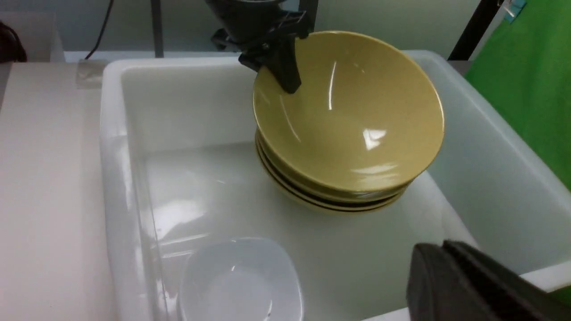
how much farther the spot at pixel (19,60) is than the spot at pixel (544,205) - 22.9 cm
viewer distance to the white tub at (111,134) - 44.8 cm
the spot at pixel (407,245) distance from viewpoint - 57.1 cm
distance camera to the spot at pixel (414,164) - 48.1 cm
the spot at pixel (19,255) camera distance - 47.1 cm
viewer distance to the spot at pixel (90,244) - 49.4 cm
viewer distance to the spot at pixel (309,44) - 52.6 cm
